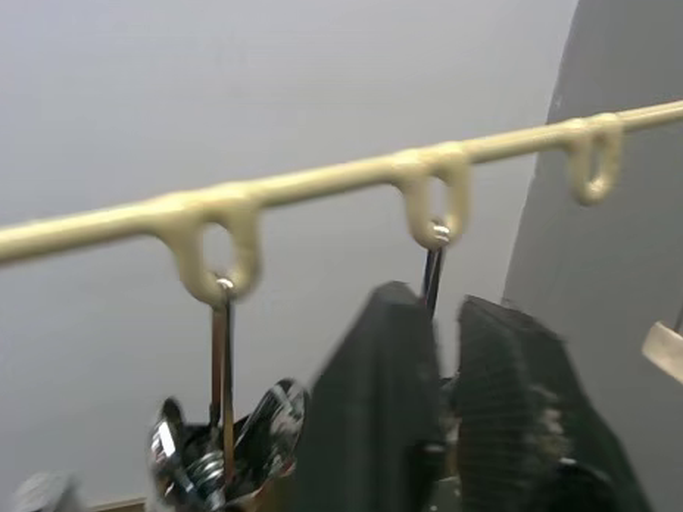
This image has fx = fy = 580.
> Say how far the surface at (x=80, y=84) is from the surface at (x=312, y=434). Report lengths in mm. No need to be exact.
741 mm
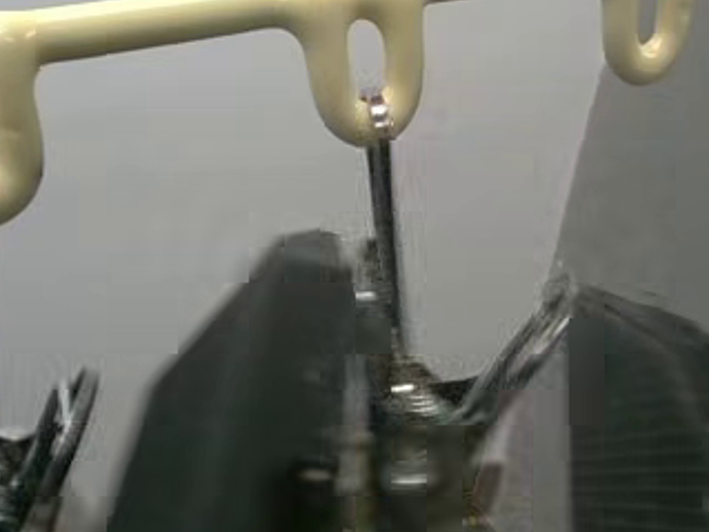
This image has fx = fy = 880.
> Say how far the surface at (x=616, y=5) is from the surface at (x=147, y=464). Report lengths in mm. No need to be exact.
107 mm
